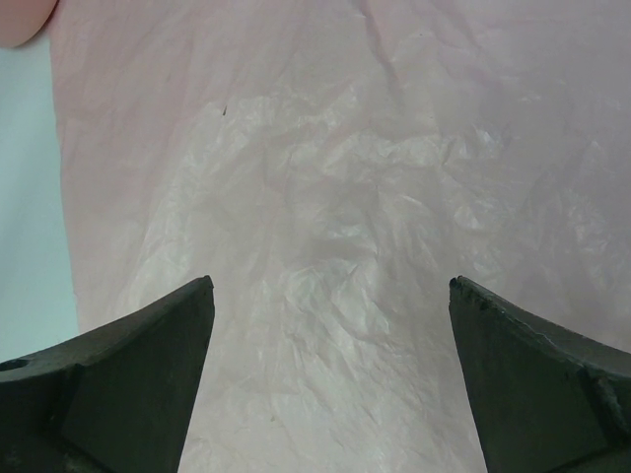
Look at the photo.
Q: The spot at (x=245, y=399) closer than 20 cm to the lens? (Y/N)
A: N
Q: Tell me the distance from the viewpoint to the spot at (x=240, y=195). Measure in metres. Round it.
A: about 0.26 m
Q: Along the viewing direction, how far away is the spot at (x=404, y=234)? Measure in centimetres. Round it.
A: about 21 cm
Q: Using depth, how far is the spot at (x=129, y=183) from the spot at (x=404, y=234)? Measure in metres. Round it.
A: about 0.20 m
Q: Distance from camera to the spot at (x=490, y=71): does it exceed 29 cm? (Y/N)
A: N
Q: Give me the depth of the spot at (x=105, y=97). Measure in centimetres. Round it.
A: about 33 cm
